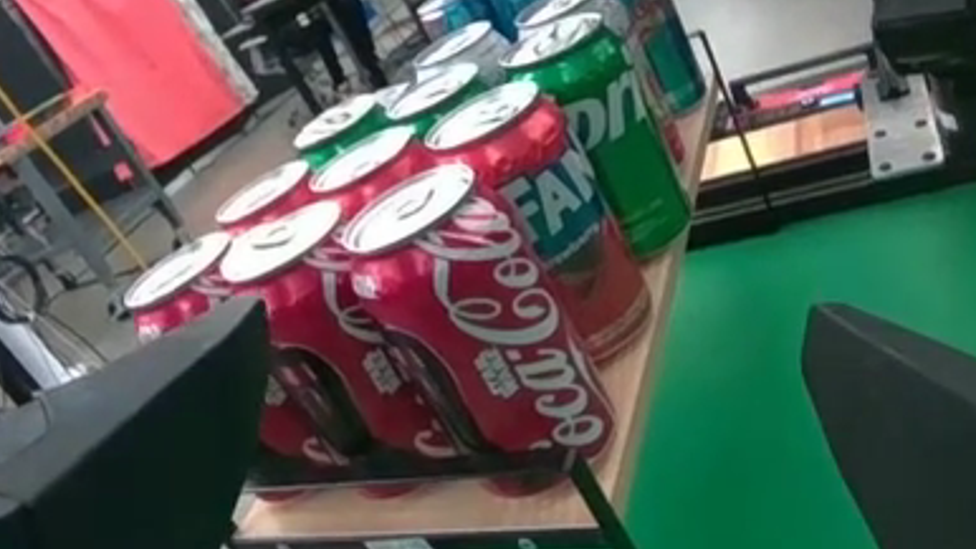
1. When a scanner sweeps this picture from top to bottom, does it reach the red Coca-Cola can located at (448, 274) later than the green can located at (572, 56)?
Yes
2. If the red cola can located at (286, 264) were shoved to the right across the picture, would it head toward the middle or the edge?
The middle
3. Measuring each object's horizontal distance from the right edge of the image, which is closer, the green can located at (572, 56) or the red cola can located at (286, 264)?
The green can
